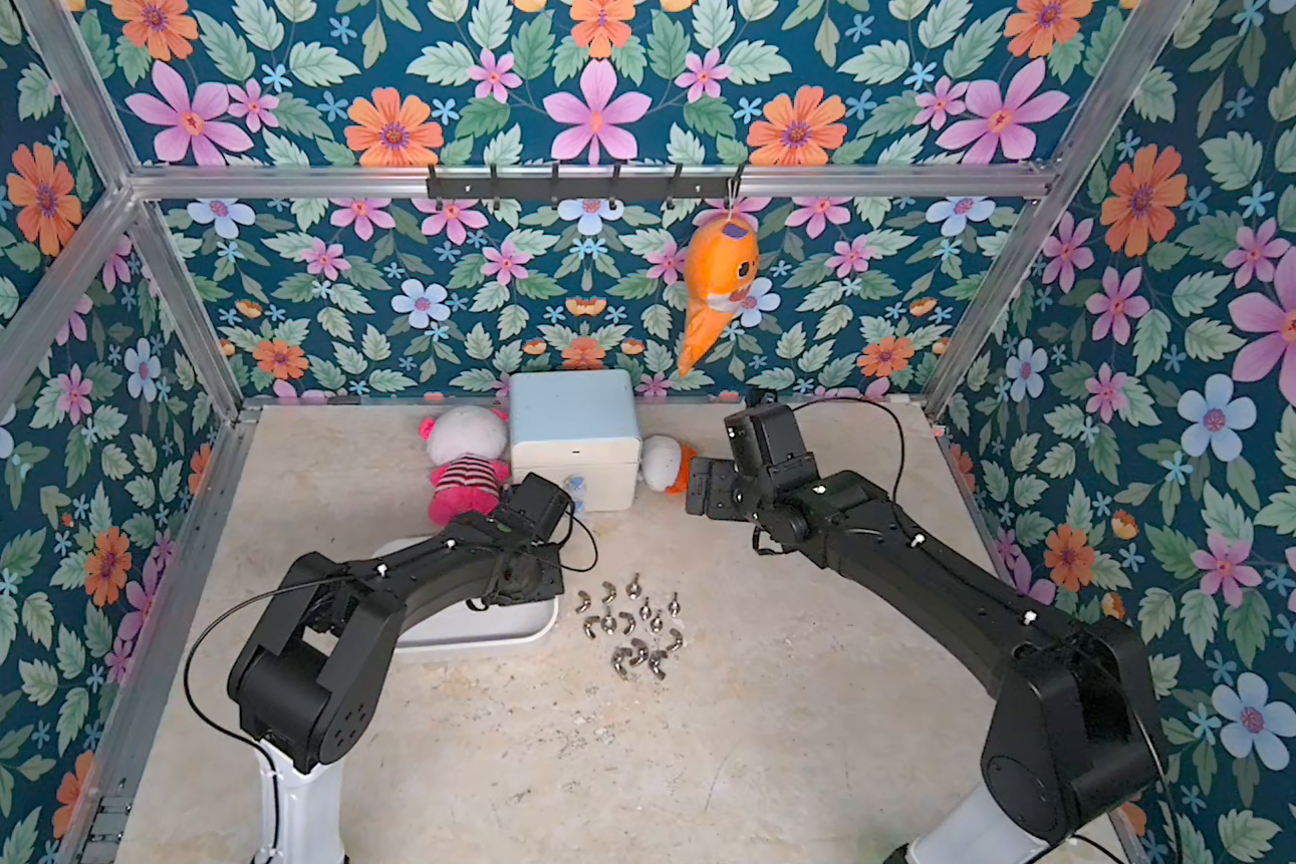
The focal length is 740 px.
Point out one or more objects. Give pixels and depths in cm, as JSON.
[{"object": "black hook rail", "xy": [677, 189], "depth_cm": 93.4}, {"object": "orange hanging fish plush", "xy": [724, 245], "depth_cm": 93.5}]
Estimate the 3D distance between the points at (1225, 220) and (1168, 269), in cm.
7.4
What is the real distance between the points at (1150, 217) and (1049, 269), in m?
0.169
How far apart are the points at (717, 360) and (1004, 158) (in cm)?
46.2
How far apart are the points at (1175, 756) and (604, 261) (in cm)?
90.0
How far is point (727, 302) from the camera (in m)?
0.996
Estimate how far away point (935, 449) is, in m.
1.185
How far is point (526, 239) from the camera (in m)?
1.039
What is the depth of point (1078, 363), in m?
0.943
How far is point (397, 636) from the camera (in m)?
0.531
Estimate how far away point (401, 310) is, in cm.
112.1
